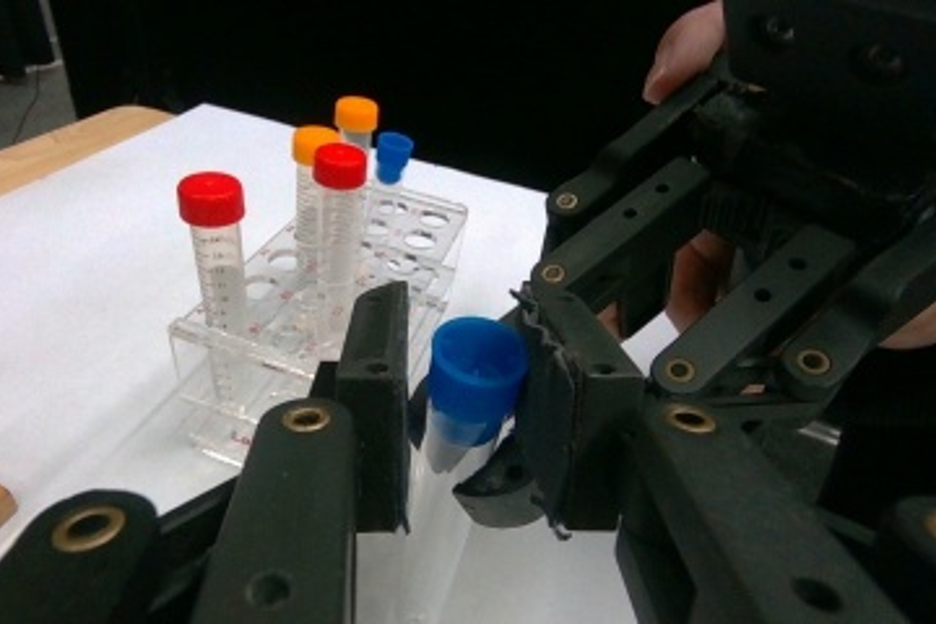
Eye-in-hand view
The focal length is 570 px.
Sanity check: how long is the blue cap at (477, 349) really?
The object referred to as the blue cap at (477, 349) is roughly 0.022 m long.
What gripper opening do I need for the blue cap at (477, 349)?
The breadth of the blue cap at (477, 349) is about 0.015 m.
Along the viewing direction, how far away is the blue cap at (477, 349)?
By my estimate, the blue cap at (477, 349) is 0.095 m from the camera.
